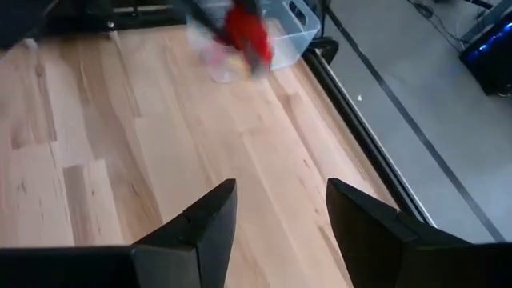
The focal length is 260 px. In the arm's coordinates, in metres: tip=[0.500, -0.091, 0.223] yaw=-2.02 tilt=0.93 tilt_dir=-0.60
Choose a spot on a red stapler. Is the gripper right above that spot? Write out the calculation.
Red stapler: at (244, 33)
Where the gripper would land: (231, 261)
Offset right in the image: about -0.021 m (measured in the arm's xy plane; from this camera angle, the point appears right of the landing spot)
Offset up in the image: about 0.089 m
Image right, in the arm's axes = (cos(yaw), sin(yaw)) = (cos(-2.02), sin(-2.02)) = (-0.434, -0.901)
Image up, in the arm's axes = (-sin(yaw), cos(yaw)) = (0.901, -0.434)
Move = offset right * image right + offset up * image up = -0.021 * (-0.434, -0.901) + 0.089 * (0.901, -0.434) = (0.089, -0.020) m
New position = tip + move = (0.500, -0.091) + (0.089, -0.020) = (0.589, -0.111) m
Length of the move = sqrt(0.089^2 + (-0.020)^2) = 0.091 m
Lined up (within 0.02 m)? 0.091 >= 0.02, so no
